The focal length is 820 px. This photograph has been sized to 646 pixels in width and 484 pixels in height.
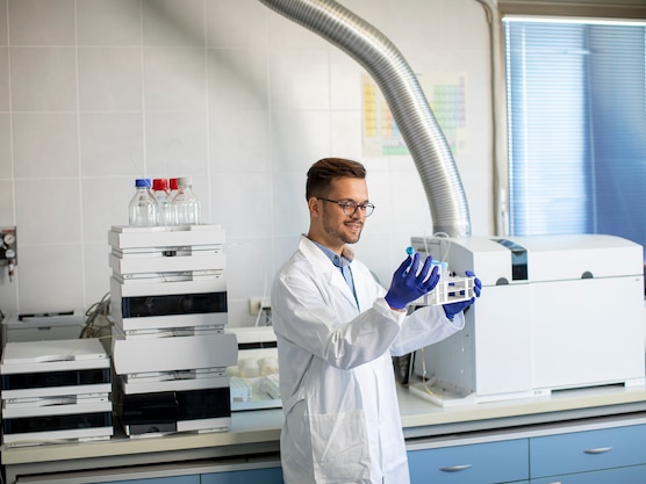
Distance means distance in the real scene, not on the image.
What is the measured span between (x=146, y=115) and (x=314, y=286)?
160 centimetres

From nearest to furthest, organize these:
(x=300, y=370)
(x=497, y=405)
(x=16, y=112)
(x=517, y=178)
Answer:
1. (x=300, y=370)
2. (x=497, y=405)
3. (x=16, y=112)
4. (x=517, y=178)

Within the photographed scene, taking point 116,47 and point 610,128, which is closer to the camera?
point 116,47

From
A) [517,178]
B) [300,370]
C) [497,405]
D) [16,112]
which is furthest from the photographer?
[517,178]

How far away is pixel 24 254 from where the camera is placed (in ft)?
11.2

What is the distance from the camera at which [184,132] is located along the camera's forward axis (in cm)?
355

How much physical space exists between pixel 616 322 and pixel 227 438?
1412mm

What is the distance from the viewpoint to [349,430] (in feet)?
7.19

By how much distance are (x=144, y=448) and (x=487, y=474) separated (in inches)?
43.2

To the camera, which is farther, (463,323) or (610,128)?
(610,128)

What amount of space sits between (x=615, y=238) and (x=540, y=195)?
3.56 feet

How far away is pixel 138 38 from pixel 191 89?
0.30 metres

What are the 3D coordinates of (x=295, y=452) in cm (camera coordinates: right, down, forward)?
(-7, 58, 224)

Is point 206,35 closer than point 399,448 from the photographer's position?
No

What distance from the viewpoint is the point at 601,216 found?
4.11 m

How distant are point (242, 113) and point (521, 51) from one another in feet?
4.66

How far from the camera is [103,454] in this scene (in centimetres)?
236

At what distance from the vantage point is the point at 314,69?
12.0 ft

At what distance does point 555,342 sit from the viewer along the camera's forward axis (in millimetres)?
2787

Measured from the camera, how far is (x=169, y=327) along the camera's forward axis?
2422 millimetres

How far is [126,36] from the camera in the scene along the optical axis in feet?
11.4

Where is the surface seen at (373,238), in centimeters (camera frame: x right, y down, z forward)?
(23, -2, 375)

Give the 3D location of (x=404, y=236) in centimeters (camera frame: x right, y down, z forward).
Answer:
(38, -3, 379)
